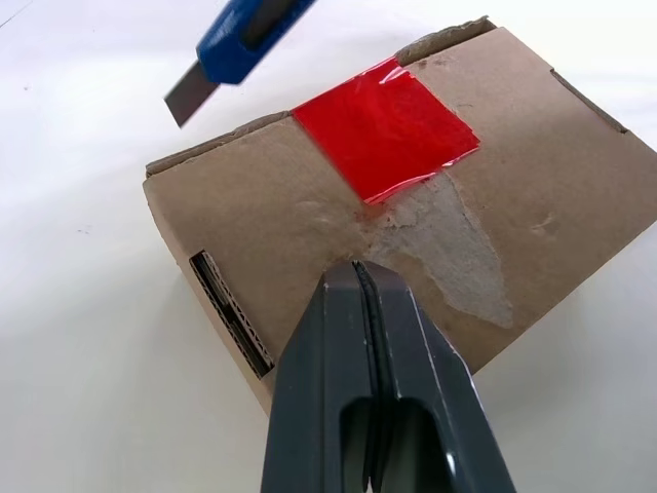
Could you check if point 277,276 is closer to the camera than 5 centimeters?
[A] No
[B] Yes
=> A
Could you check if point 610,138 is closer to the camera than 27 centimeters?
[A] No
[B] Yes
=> B
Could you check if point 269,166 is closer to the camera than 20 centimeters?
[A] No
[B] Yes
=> B
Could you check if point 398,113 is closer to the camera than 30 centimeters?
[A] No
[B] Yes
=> B
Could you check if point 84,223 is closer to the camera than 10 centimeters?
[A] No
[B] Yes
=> A
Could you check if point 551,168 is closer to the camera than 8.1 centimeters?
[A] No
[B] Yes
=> A
